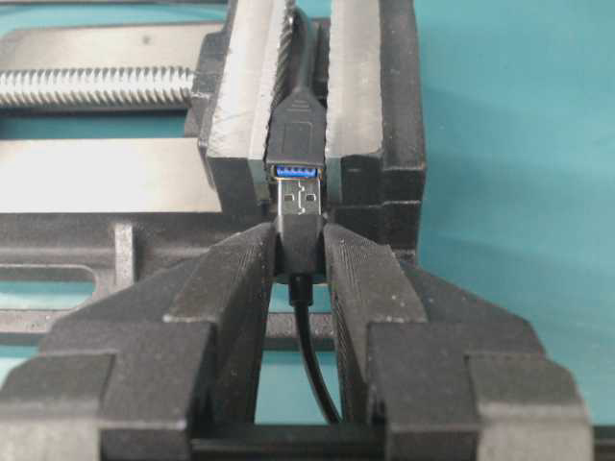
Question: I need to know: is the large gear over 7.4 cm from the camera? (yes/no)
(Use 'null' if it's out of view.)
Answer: null

